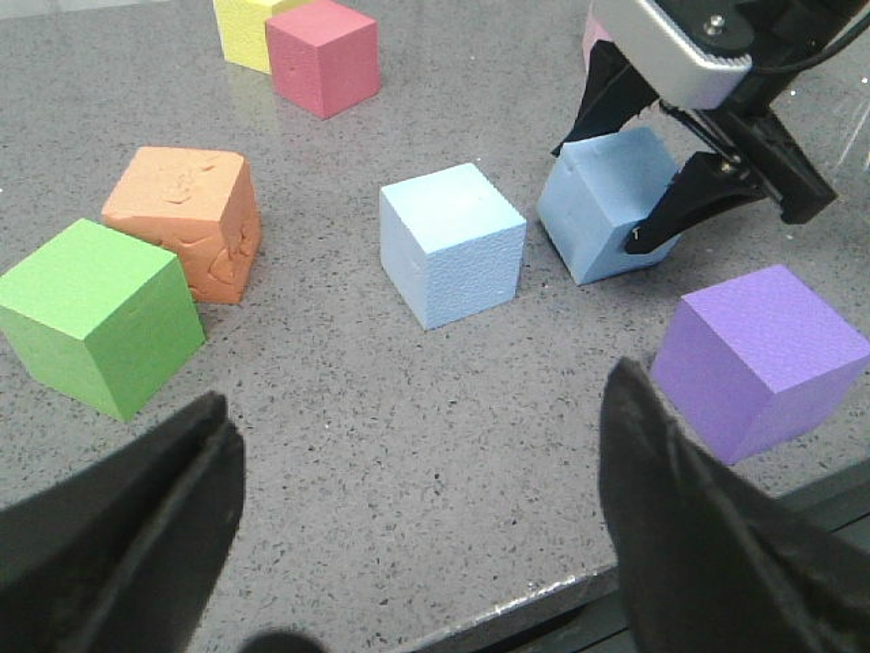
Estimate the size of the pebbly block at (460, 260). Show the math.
True size ≈ 8.1 cm
Endpoints: (428, 174), (479, 311)
Size in pixels = √((479 - 428)² + (311 - 174)²) = 146 px
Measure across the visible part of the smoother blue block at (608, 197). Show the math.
True size ≈ 8.0 cm
Endpoints: (596, 137), (624, 271)
Size in pixels = √((624 - 596)² + (271 - 137)²) = 137 px
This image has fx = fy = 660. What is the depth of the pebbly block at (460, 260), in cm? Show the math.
Distance = focal length × true size / size in pixels = 660 × 8.1 / 146 = 36.6 cm
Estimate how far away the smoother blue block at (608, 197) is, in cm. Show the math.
Distance = focal length × true size / size in pixels = 660 × 8.0 / 137 = 38.5 cm
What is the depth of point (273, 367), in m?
0.35
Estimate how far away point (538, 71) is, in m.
0.58
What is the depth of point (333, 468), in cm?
30.8
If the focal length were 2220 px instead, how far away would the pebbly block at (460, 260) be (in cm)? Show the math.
Distance = focal length × true size / size in pixels = 2220 × 8.1 / 146 = 123.2 cm
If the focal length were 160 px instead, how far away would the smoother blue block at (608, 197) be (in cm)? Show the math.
Distance = focal length × true size / size in pixels = 160 × 8.0 / 137 = 9.3 cm
